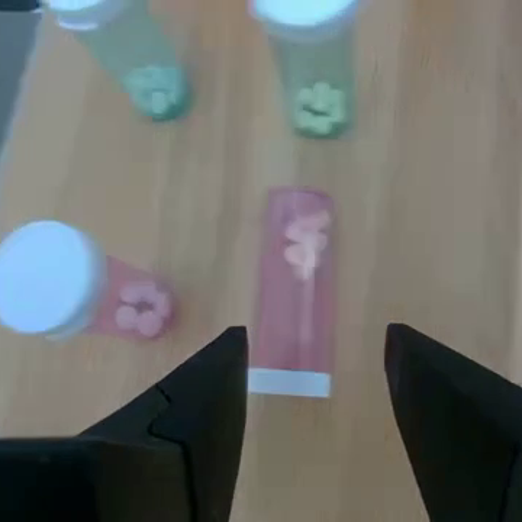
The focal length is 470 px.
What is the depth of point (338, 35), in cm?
11.6
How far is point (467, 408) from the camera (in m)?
0.069
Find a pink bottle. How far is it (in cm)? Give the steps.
Position in the image: (63, 290)
Edge pixels: (73, 334), (89, 238)
Apparent span = √((89 - 73)² + (334 - 238)²) = 97 px
Physical span ≈ 2.2 cm
Distance from the camera = focal length × physical span / apparent span = 470 × 2.2 / 97 = 10.7 cm
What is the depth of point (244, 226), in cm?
16.5
